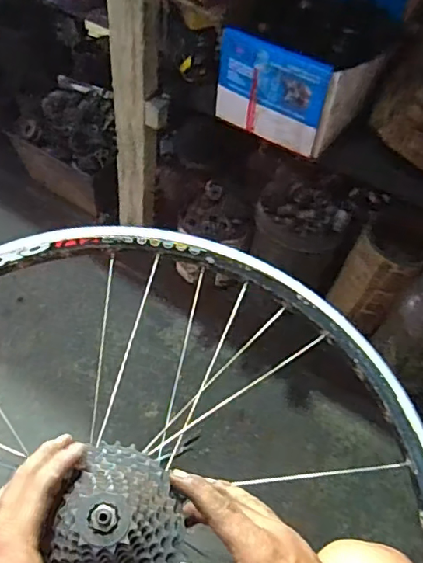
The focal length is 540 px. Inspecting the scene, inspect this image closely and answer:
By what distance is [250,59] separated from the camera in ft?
2.738

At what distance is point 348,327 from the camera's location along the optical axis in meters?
0.518

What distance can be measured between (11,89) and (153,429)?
3.178 feet

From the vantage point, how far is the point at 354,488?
39.88 inches

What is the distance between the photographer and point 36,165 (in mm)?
1279

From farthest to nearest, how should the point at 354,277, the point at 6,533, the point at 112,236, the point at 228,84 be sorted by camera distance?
the point at 354,277
the point at 228,84
the point at 112,236
the point at 6,533

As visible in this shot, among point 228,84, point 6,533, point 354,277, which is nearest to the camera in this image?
point 6,533

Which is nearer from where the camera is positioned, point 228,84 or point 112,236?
point 112,236

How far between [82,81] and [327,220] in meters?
0.669

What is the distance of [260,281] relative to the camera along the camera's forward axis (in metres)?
0.543

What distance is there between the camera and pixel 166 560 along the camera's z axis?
1.238 ft

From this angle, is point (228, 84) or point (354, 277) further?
point (354, 277)

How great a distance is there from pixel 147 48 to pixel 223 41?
0.416 ft

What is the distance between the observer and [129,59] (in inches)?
35.93

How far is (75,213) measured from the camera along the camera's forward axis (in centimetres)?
130.4

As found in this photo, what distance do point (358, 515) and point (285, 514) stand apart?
0.137 metres

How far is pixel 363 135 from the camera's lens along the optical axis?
100.5cm

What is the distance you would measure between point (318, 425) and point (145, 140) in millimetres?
647

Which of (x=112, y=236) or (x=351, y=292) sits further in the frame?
(x=351, y=292)

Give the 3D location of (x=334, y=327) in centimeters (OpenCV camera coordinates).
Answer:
(11.4, 4.7, 52.2)

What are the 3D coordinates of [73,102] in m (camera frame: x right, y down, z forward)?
(-0.310, -0.382, 1.243)

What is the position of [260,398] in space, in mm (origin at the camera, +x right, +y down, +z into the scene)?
(103, 257, 1142)

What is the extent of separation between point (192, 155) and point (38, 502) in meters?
1.002
